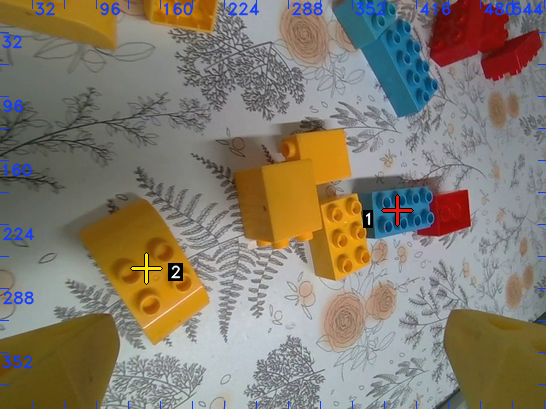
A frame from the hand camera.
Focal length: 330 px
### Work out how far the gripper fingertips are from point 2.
roughly 8cm

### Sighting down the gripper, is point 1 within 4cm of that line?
no

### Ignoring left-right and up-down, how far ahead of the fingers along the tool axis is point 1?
roughly 14cm

